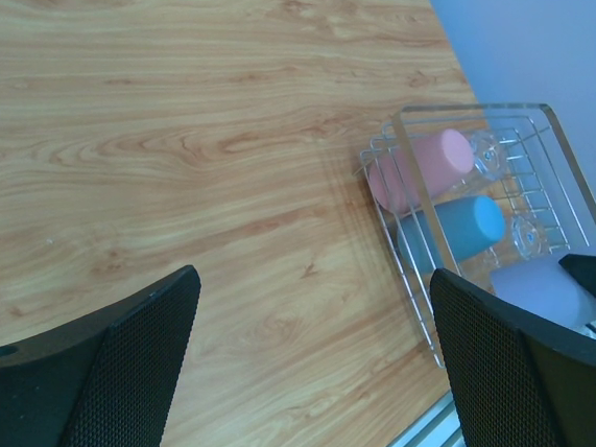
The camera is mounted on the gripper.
What's the z-distance of the point at 285,184 from the camera in cm? Roughly is fine. Answer in a sentence.

From the look of it, the point at 285,184 is 47 centimeters from the camera.

Of the point at 139,228 and the point at 163,402, which one is farther from the camera? Answer in a sentence.

Seen from the camera, of the point at 163,402 and the point at 139,228 the further one is the point at 139,228.

Tell me how far into the scene the point at 554,23 sits, measured from the camera. Report lengths in cm. Roughly is fine. Tell me briefly.

The point at 554,23 is at a depth of 67 centimeters.

How far apart, point to point, are the point at 139,228 and the point at 163,402 in cm? Roughly is fine. Answer in a sentence.

The direct distance between the point at 139,228 and the point at 163,402 works out to 27 centimeters.

From where the camera sits, does the point at 445,339 lie nearer than the point at 2,234? (Y/N)

Y

what is distance of the point at 339,323 to the camera
Report lengths in cm. Roughly is fine. Answer in a sentence.

From the lens, the point at 339,323 is about 45 centimeters away.

